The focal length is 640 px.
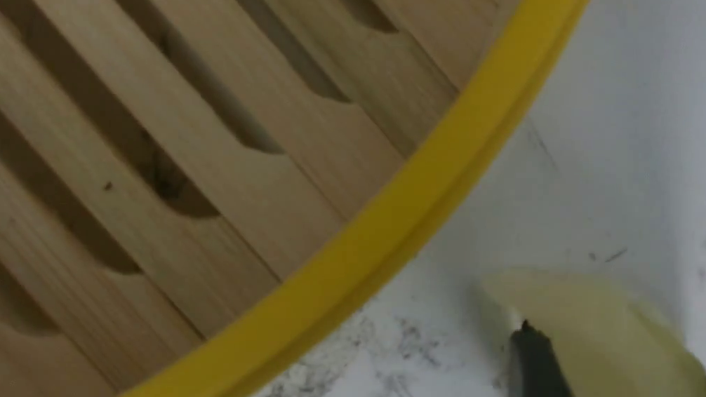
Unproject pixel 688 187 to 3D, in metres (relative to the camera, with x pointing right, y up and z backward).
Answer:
(0.073, 0.002, -0.136)

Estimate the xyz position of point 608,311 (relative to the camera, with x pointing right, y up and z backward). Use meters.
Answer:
(0.051, -0.023, -0.124)

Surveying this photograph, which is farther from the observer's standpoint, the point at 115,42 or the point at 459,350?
the point at 459,350

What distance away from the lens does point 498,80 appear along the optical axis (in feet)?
0.212

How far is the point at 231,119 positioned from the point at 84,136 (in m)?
0.021

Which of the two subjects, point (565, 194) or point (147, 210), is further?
point (565, 194)

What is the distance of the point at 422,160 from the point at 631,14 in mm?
100

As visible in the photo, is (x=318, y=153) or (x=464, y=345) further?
(x=464, y=345)

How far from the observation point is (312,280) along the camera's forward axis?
6.2 centimetres

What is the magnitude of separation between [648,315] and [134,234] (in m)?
0.102

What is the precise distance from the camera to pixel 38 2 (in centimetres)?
9.8

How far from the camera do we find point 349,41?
101 millimetres

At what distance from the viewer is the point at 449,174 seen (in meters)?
0.064

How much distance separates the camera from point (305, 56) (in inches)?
3.96

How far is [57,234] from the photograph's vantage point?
0.309ft

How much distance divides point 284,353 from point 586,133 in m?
0.097

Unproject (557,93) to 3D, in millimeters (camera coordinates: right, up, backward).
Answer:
(44, 22, -136)

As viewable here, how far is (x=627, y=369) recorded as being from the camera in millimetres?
119

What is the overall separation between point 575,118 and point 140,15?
0.289 ft

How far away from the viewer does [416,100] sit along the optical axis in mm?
98

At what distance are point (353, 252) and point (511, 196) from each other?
3.05 inches
